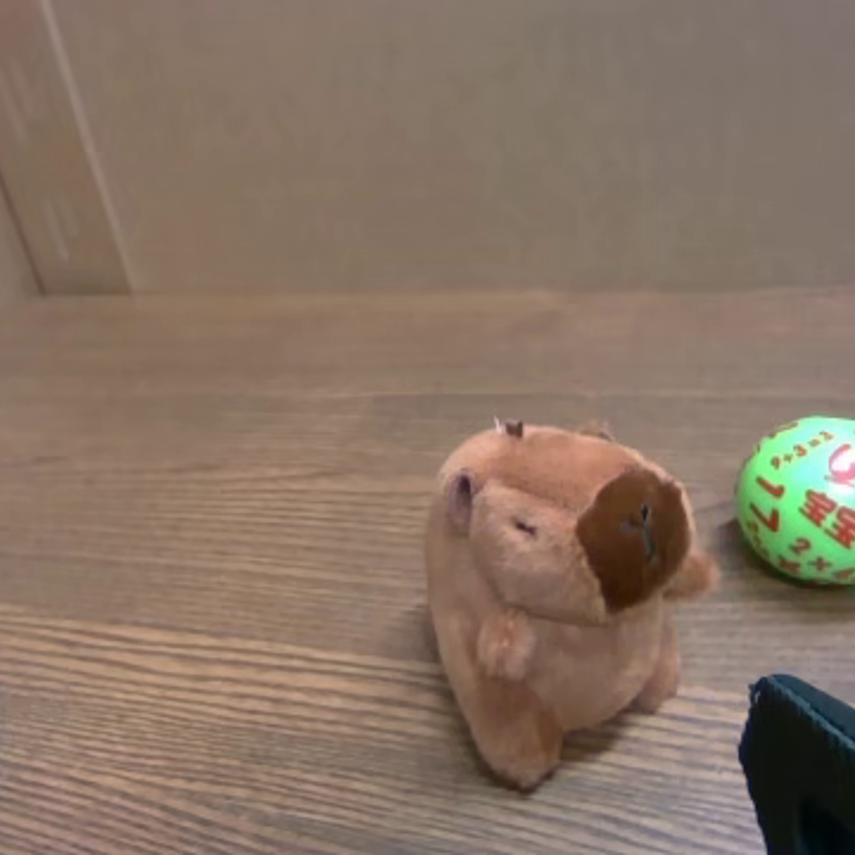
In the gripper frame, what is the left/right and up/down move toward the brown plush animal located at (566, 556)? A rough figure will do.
Go 5 centimetres right and 5 centimetres down.

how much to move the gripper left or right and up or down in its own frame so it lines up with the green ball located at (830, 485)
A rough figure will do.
It's 17 centimetres right and 7 centimetres down in the gripper's frame.

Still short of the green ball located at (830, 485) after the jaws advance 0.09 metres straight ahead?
Yes.

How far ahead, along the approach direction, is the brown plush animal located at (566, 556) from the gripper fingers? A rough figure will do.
It's 10 centimetres.

